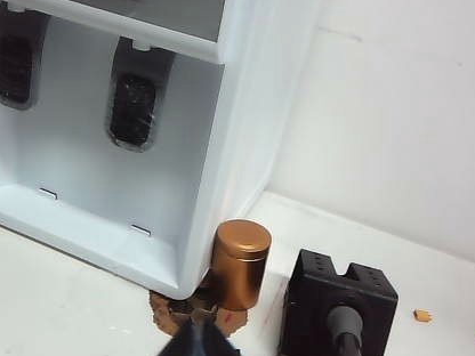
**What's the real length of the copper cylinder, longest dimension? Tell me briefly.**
Maybe 7.7 centimeters.

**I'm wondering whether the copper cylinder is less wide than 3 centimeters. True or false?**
False.

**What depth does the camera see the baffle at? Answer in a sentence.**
Its depth is about 37.0 centimeters.

